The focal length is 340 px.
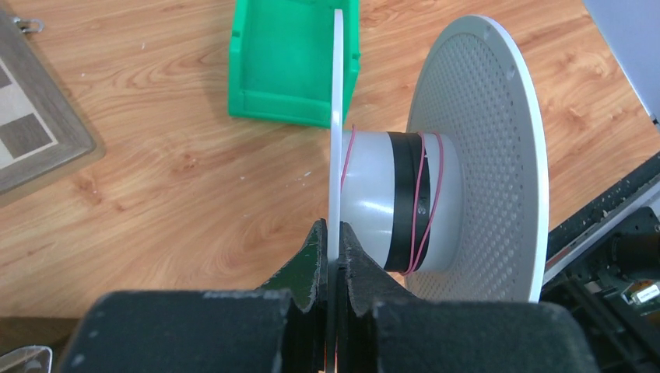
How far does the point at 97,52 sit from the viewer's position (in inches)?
13.30

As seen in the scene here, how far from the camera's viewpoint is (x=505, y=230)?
12.1 centimetres

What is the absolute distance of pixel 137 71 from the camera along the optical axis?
0.345 m

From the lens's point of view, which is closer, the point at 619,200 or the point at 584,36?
the point at 619,200

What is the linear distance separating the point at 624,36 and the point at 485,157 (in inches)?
28.47

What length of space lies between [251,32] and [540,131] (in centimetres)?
36.4

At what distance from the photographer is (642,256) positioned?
42.5cm

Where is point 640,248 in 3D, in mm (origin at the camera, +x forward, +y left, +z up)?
(428, -393, -76)

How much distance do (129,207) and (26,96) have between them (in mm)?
125

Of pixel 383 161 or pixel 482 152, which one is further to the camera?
pixel 383 161

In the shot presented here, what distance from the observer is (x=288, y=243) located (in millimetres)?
353

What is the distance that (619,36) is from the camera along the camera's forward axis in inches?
24.26

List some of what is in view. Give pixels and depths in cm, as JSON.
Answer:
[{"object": "green bin", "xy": [284, 63], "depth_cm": 39.1}, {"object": "chessboard", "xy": [31, 132], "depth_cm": 28.6}]

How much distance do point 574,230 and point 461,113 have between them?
0.438 metres

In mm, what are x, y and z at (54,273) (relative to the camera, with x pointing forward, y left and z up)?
(291, 247, -73)

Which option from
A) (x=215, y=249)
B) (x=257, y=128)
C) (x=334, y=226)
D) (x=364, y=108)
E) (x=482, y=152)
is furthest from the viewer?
(x=364, y=108)

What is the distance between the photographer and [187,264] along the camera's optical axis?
322 mm

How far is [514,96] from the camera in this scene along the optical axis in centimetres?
11.7
